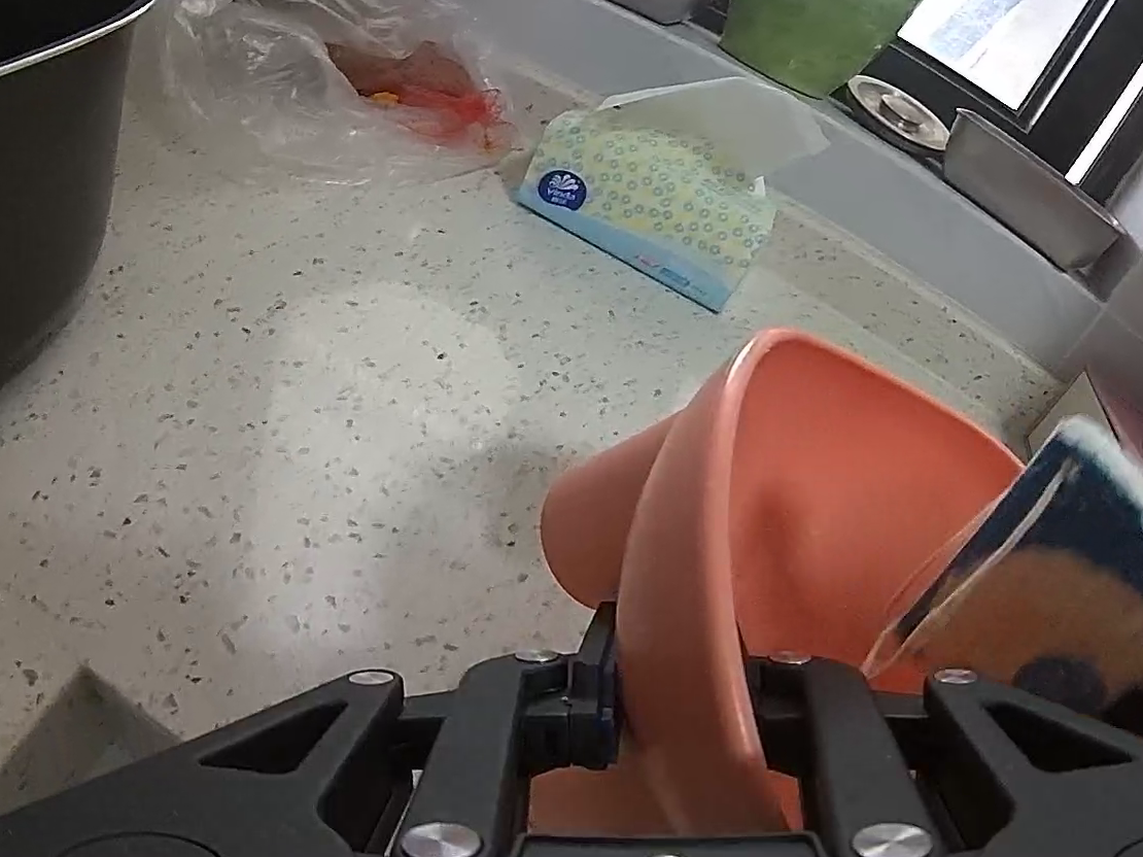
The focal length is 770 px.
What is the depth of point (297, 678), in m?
0.172
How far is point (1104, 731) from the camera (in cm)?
7.5
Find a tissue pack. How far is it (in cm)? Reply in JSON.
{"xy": [657, 177], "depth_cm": 38.5}
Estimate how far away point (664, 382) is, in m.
0.345
